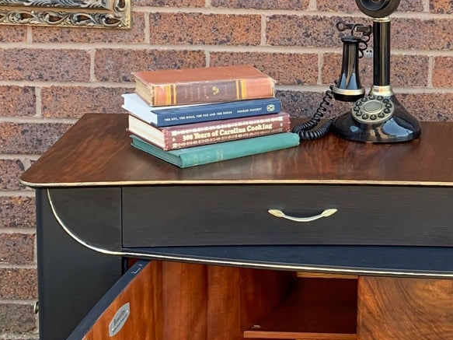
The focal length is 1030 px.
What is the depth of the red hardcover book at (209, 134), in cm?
218.2
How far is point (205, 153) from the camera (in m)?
2.164
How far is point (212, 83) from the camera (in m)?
2.191
